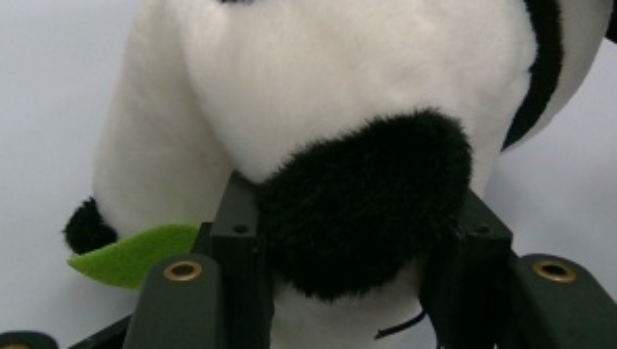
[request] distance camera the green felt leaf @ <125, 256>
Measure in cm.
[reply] Around 12.8 cm
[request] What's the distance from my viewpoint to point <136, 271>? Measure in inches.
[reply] Around 5.3 in
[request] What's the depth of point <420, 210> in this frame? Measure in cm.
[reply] Around 8.1 cm
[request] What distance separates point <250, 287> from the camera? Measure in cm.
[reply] Around 7.7 cm
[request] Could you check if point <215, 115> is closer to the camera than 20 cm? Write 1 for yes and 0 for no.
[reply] 1
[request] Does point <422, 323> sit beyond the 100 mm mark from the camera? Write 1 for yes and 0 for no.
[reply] 1
